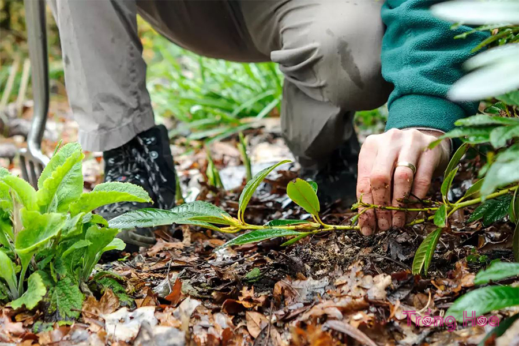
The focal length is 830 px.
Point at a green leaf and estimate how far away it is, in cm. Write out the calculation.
Position in the image: (258, 236)
Endpoints: (214, 249), (300, 232)
Size in pixels = sqrt((300 - 214)^2 + (249 - 232)^2) = 88 px
Physical size ≈ 8.8 cm
Distance from the camera = focal length * physical size / size in pixels = 830 * 8.8 / 88 = 83.0 cm
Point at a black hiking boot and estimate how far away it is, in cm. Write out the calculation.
Position in the image: (143, 173)
Endpoints: (131, 251), (151, 127)
Size in pixels = sqrt((151 - 131)^2 + (251 - 127)^2) = 126 px
Physical size ≈ 18.2 cm
Distance from the camera = focal length * physical size / size in pixels = 830 * 18.2 / 126 = 119.9 cm
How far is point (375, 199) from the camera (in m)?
0.863
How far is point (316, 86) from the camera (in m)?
1.162
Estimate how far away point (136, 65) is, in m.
1.186
